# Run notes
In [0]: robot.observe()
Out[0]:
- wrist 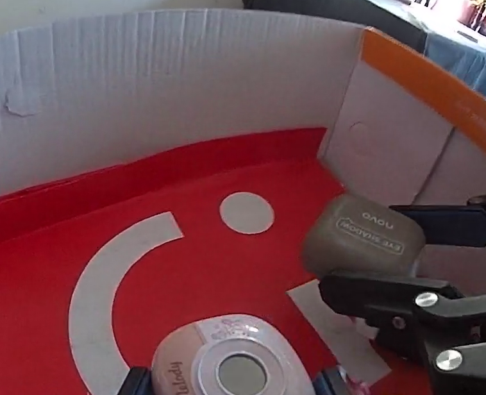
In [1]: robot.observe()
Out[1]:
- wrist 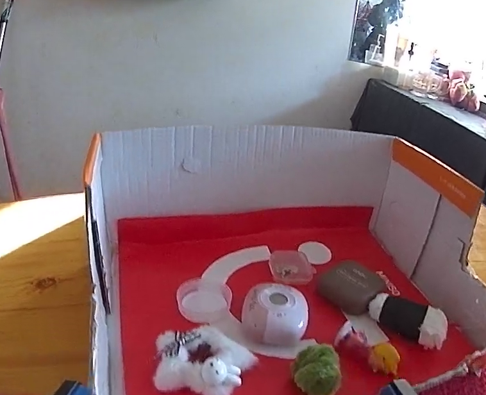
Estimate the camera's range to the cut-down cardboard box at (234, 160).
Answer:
35.5 centimeters.
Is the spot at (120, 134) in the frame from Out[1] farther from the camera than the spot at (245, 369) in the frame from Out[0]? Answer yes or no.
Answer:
Yes.
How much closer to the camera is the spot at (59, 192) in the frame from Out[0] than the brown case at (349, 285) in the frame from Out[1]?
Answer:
11.0 centimeters.
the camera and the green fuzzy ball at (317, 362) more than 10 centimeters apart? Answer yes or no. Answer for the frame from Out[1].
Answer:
Yes.
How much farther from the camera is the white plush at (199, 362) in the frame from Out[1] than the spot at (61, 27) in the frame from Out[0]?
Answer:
6.5 centimeters.
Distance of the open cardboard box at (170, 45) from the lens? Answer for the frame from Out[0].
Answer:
18.7 centimeters.
